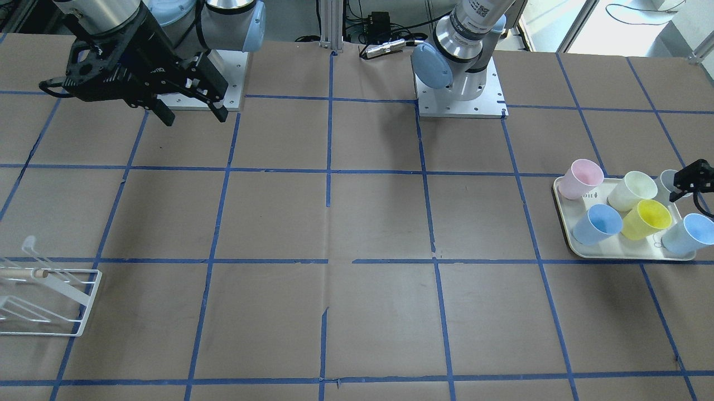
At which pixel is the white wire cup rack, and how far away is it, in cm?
(38, 297), 78.1 cm
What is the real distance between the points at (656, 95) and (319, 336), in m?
1.20
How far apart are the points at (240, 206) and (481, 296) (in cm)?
57.6
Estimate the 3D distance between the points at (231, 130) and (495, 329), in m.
0.80
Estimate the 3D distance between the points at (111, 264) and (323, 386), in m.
0.52
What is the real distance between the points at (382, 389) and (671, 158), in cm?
97.2
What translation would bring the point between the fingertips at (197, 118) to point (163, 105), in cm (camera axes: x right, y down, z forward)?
-4.6, -1.8, -0.9
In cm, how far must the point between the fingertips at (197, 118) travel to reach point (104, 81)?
17.7
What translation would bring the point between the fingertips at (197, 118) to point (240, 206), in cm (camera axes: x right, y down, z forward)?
-3.6, 13.4, 33.0
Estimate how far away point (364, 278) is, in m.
0.83
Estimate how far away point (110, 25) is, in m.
0.41
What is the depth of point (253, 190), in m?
0.94
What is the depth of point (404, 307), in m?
0.81
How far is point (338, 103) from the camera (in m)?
1.09
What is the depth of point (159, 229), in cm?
87.3
